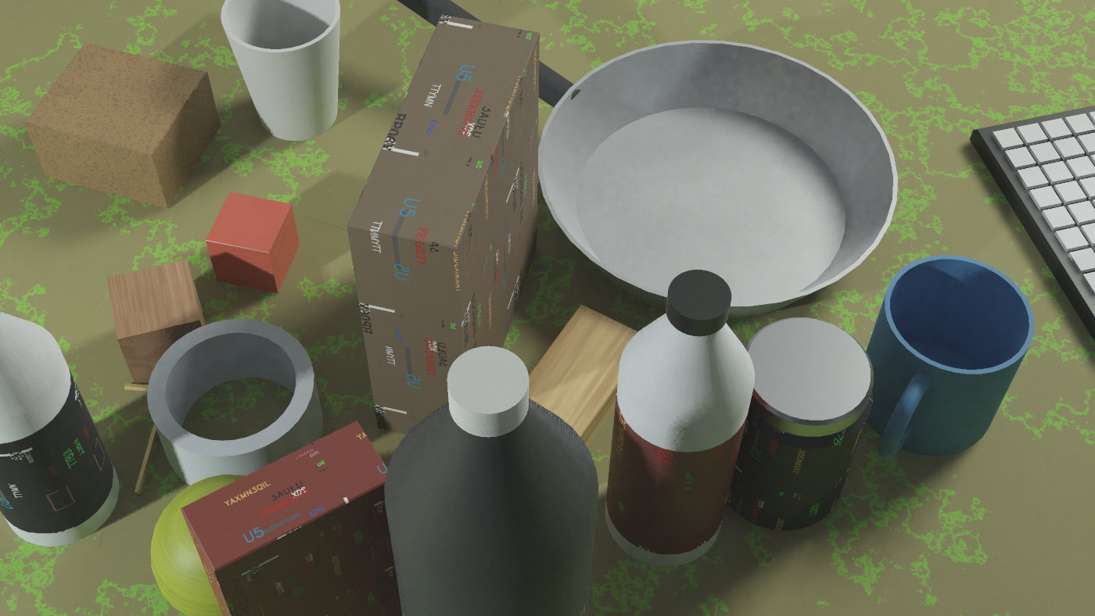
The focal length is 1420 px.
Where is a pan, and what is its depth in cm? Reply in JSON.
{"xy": [712, 169], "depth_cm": 99.7}
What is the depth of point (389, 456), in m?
0.858
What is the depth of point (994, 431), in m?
0.875
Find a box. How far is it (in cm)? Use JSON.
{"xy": [448, 215], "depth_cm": 71.9}
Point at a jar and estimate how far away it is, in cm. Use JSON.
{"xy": [800, 423], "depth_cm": 73.9}
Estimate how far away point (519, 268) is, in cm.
90.6
